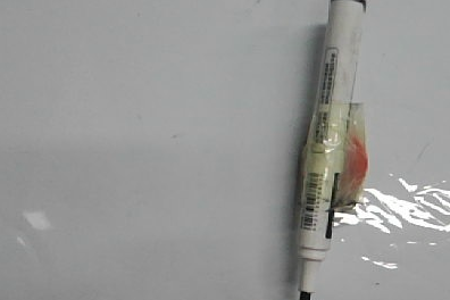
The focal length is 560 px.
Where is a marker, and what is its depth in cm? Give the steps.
Pixel: (323, 167)
Endpoints: (307, 140), (345, 146)
Apparent span = √((345 − 307)² + (146 − 140)²) = 38 px
True span ≈ 1.6 cm
Distance from the camera = focal length × true span ÷ apparent span = 560 × 1.6 ÷ 38 = 23.6 cm
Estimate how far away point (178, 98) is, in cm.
25.4
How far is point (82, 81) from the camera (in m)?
0.252
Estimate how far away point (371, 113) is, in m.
0.258
